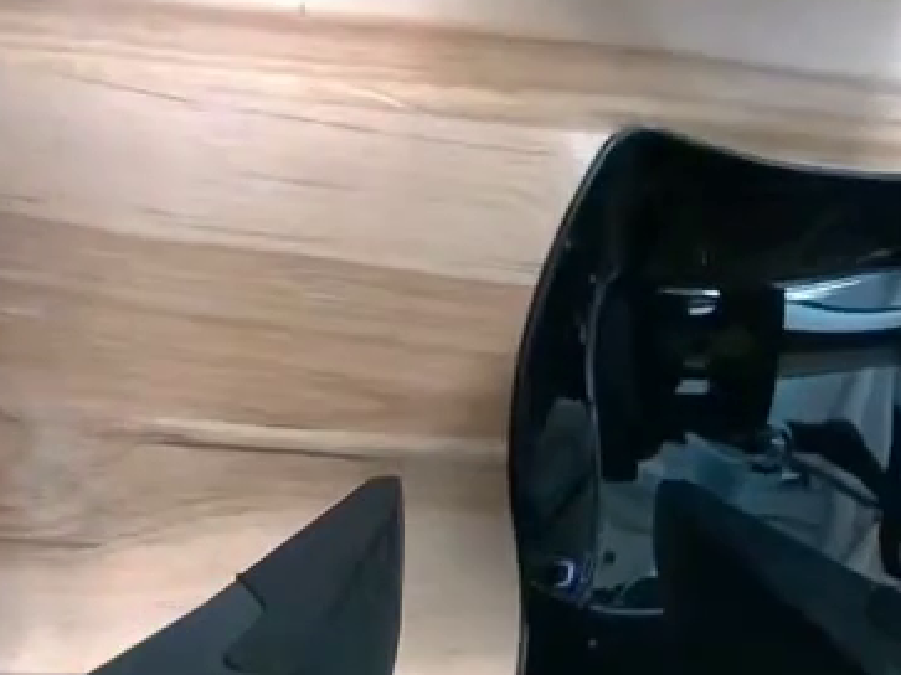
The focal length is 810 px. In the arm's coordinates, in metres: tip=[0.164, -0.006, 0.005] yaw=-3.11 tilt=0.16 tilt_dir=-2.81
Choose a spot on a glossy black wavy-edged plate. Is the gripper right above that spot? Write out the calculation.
Glossy black wavy-edged plate: pixel (837, 400)
Going straight down, the gripper lands at: (531, 498)
Gap right in the picture ~ 0.046 m
Gap up in the picture ~ 0.013 m
Picture right, in the arm's axes = (cos(yaw), sin(yaw)) = (cos(-3.11), sin(-3.11)) = (-1.000, -0.032)
Picture up, in the arm's axes = (-sin(yaw), cos(yaw)) = (0.032, -1.000)
Move = gap right * picture right + gap up * picture up = 0.046 * (-1.000, -0.032) + 0.013 * (0.032, -1.000) = (-0.046, -0.014) m
Target = tip + move = (0.164, -0.006) + (-0.046, -0.014) = (0.118, -0.020) m
Distance to move = sqrt((-0.046)**2 + (-0.014)**2) = 0.048 m
Lined up (within 0.02 m)? 0.048 >= 0.02, so no
